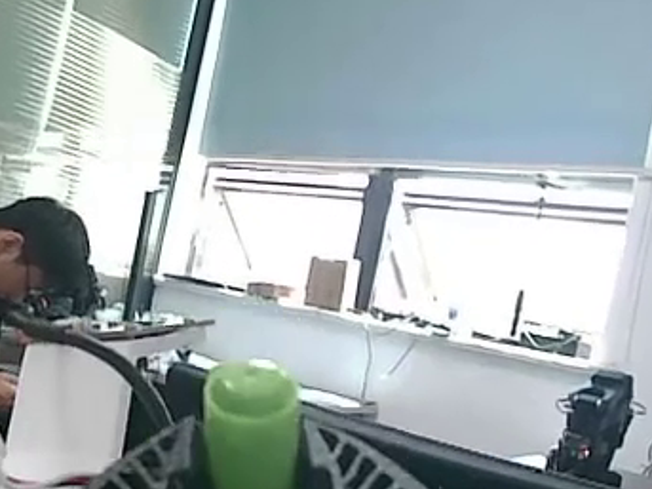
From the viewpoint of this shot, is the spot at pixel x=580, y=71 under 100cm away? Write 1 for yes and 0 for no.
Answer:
0
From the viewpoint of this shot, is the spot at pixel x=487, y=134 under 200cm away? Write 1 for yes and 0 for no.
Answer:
0
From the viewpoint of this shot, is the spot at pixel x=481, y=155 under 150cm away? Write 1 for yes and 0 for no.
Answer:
0
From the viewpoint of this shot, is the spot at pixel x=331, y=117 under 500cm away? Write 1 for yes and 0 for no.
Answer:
1
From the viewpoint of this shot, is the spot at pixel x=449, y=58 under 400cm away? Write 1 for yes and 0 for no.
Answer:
1
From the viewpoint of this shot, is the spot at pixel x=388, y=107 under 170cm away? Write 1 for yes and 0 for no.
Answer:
0
